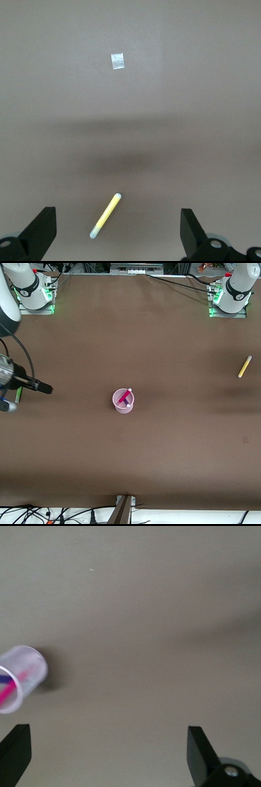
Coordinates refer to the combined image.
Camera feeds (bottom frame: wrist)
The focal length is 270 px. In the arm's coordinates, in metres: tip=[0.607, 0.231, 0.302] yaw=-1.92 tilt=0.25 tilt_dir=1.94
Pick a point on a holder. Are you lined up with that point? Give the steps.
Holder: pixel (22, 672)
Where the gripper would land: (155, 620)
Gap right in the picture ≈ -0.215 m
Gap up in the picture ≈ -0.079 m
Picture right, in the arm's axes = (cos(yaw), sin(yaw)) = (cos(-1.92), sin(-1.92)) = (-0.342, -0.940)
Picture up, in the arm's axes = (-sin(yaw), cos(yaw)) = (0.940, -0.342)
Move = gap right × picture right + gap up × picture up = -0.215 × (-0.342, -0.940) + (-0.079) × (0.940, -0.342) = (-0.001, 0.229) m
New position = tip + move = (0.607, 0.231) + (-0.001, 0.229) = (0.606, 0.460) m
Distance to move = √((-0.001)² + 0.229²) = 0.229 m
Lined up (within 0.02 m)? 0.229 ≥ 0.02, so no
